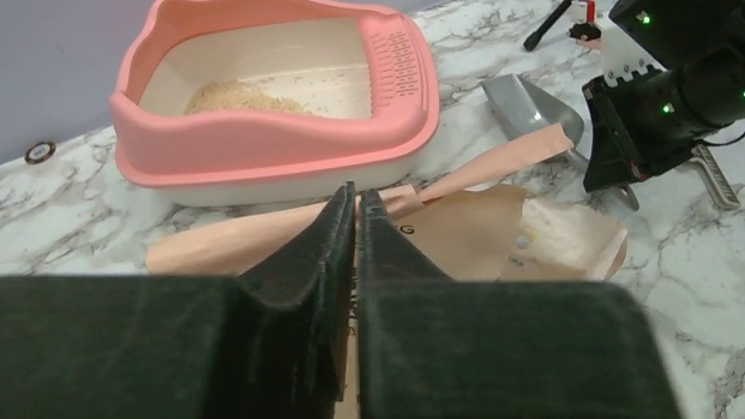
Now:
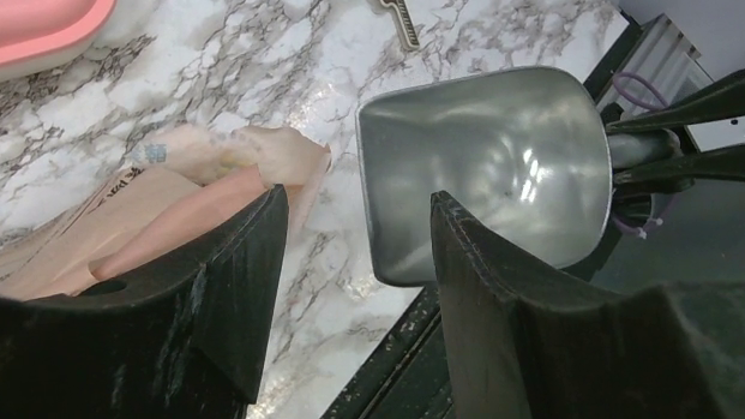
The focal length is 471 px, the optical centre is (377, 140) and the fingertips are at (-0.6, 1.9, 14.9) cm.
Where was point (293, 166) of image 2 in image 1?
[582, 248]
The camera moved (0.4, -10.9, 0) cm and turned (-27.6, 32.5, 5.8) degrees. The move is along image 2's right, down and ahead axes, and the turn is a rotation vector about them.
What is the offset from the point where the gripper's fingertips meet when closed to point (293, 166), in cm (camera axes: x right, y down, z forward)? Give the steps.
Same point in image 1: (582, 248)
Lens distortion: small
Corrected for the turn = (582, 248) rotated by (27.6, -32.5, -5.8) degrees = (296, 4)
Parallax in y = 4 - 166 = -162 px
Pixels from centre = 4 - 140 = -136 px
Depth = (focal length * move down - pixels from centre * move ahead) / parallax = (471 * (-10.9) - (-136) * 0) / (-162) = (-5133.9 - 0) / (-162) = -5133.9 / (-162) = 31.7 cm
Right of the camera = (x - centre x) * depth / focal length = (293 - 377) * 31.7 / 471 = -5.7 cm
Down from the camera = (y - centre y) * depth / focal length = (166 - 140) * 31.7 / 471 = 1.7 cm
From the fingertips = (right, down, depth) - fingertips = (-5.7, 1.7, 31.7) - (-0.6, 1.9, 14.9) = (-5.1, -0.2, 16.8) cm
Would closing now pinch that exact spot? no
